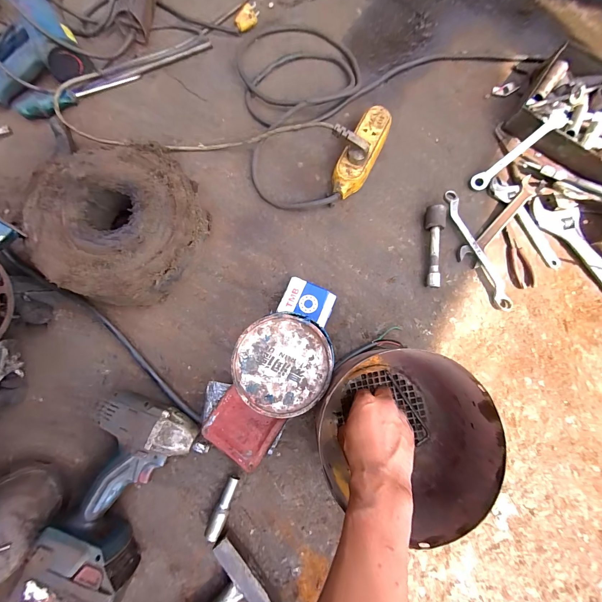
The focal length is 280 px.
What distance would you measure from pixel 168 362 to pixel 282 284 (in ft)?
0.73

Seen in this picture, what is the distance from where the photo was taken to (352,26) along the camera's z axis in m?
0.60

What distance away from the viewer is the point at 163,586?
37.6 centimetres

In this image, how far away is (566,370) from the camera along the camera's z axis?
1.538ft

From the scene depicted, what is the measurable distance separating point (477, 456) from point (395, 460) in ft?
0.42

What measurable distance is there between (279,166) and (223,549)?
23.84 inches

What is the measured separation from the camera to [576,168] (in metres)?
0.52

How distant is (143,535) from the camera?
1.269 ft

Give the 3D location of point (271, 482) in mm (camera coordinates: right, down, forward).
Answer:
(-44, 268, 412)

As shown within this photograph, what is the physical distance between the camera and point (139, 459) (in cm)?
37.5

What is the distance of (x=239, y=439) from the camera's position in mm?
405

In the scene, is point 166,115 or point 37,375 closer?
point 37,375

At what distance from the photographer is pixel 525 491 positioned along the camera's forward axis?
424 mm

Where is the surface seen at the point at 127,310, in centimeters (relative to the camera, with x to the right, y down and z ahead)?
(-28.6, 1.6, 45.9)

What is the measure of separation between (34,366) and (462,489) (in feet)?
2.09

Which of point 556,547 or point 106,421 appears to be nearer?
point 106,421

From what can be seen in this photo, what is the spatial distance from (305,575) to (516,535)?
1.016 ft

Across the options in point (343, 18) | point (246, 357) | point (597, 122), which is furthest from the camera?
point (343, 18)

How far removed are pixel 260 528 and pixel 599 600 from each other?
1.619ft

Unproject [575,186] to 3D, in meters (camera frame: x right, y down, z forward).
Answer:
(0.487, -0.202, 0.500)

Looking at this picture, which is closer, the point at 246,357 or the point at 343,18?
the point at 246,357

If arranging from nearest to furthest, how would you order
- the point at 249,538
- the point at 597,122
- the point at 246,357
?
1. the point at 246,357
2. the point at 249,538
3. the point at 597,122

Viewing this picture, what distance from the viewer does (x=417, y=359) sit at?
0.41 m
